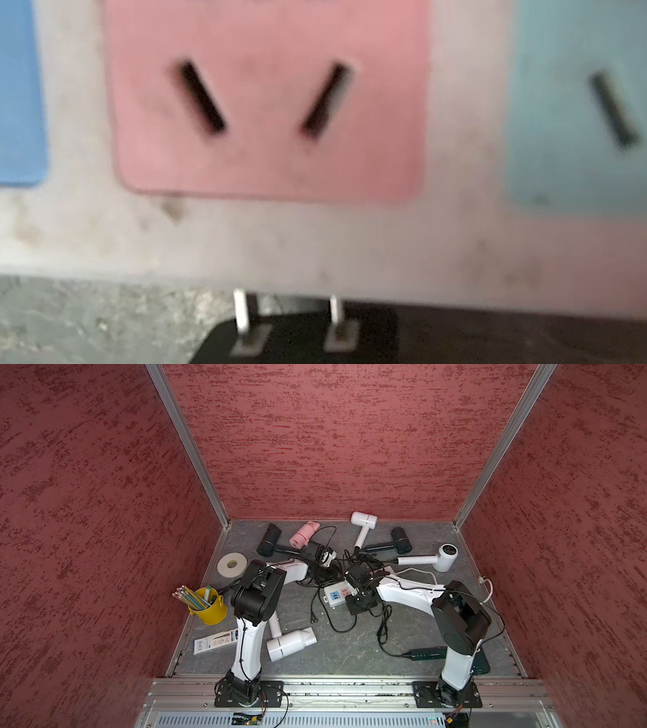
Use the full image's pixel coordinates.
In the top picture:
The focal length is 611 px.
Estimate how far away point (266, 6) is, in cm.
6.4
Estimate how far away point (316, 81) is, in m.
0.065
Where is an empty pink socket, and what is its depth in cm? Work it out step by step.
Position in the image: (269, 15)
Edge pixels: (103, 17), (429, 17)
Size in the image = 429 - 103 = 326 px
Physical size ~ 3.5 cm
Distance from the camera = focal length * physical size / size in the image = 611 * 3.5 / 326 = 6.6 cm
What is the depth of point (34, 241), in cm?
7.5
